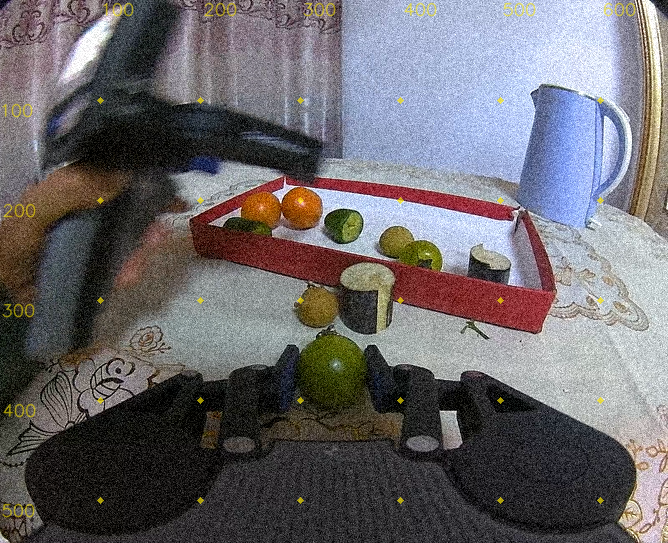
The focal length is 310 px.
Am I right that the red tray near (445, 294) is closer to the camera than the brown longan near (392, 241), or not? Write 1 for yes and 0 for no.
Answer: 1
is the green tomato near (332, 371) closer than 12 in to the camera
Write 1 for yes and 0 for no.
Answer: 1
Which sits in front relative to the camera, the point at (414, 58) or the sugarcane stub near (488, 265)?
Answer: sugarcane stub near (488, 265)
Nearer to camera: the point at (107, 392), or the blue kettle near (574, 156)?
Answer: point at (107, 392)
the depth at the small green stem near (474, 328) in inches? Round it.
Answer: 8
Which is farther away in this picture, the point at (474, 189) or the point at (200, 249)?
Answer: point at (474, 189)
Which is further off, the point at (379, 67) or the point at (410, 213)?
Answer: point at (379, 67)
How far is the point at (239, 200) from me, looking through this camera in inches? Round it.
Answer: 13
